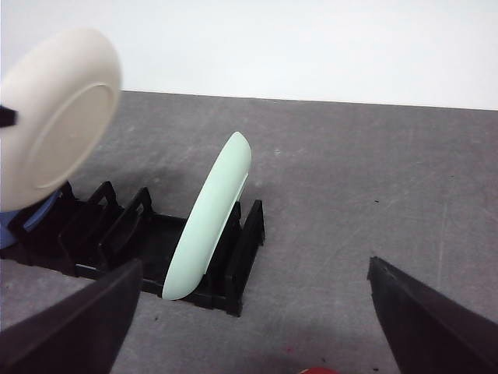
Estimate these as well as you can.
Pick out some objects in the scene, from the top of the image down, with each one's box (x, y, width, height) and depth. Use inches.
- black dish rack: [0, 182, 265, 134]; 19.1 in
- blue plate: [0, 191, 60, 58]; 17.7 in

